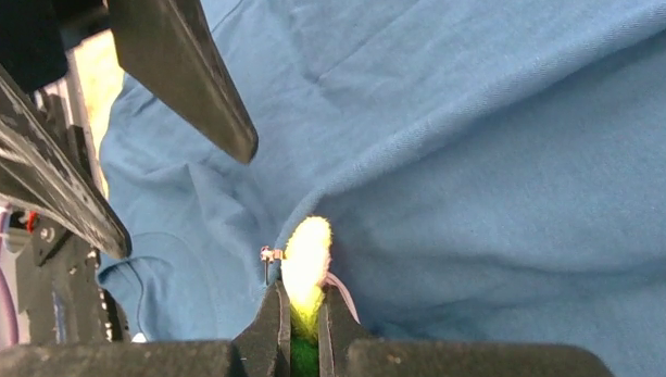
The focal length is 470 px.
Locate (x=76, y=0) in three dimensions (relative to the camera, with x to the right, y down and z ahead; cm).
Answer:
(-9.6, -7.0, 16.9)

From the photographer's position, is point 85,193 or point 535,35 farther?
point 535,35

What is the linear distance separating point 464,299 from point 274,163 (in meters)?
0.14

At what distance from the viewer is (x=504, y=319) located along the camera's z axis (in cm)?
18.5

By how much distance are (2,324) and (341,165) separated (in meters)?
0.42

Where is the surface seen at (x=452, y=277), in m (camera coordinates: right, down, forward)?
(0.050, 0.037, 0.200)

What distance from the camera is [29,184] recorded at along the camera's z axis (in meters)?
0.14

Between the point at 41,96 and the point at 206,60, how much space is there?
477mm

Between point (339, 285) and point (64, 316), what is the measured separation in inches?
13.36

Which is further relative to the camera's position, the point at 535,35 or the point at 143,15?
the point at 535,35

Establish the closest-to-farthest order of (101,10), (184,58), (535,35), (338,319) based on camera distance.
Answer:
1. (338,319)
2. (184,58)
3. (101,10)
4. (535,35)

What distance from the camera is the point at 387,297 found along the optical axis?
215 millimetres

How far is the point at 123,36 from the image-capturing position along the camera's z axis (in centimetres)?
17.2

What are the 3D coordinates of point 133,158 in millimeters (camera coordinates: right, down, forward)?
(-162, -25, 373)

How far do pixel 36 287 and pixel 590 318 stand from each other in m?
0.46

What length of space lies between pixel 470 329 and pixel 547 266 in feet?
0.13

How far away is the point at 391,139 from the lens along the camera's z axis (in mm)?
225

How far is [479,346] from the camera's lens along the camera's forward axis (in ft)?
0.11

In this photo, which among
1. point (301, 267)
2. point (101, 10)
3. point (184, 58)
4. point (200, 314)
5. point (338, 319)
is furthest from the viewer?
point (200, 314)

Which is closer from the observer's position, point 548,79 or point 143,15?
point 143,15

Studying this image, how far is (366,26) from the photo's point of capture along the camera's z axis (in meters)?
0.26

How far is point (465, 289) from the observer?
196 millimetres

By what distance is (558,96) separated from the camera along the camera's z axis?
0.19 metres
